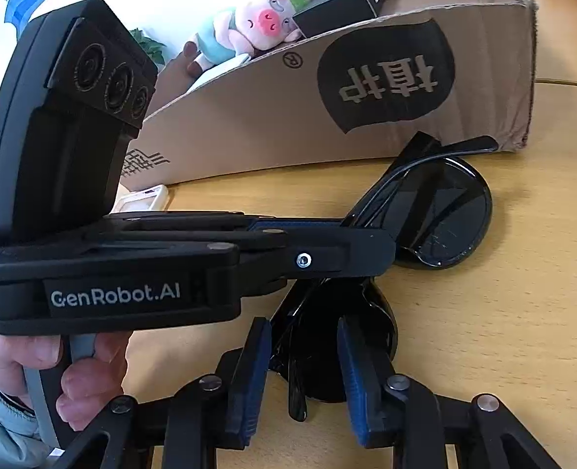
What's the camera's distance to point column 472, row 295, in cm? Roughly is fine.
10 cm.
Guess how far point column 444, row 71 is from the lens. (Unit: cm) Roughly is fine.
10 cm.
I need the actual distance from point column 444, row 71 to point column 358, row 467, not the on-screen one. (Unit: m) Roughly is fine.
0.16 m.
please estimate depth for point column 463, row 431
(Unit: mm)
57 mm.
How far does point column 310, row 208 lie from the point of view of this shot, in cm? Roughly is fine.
18 cm.
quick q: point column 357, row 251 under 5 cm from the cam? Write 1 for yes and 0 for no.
0
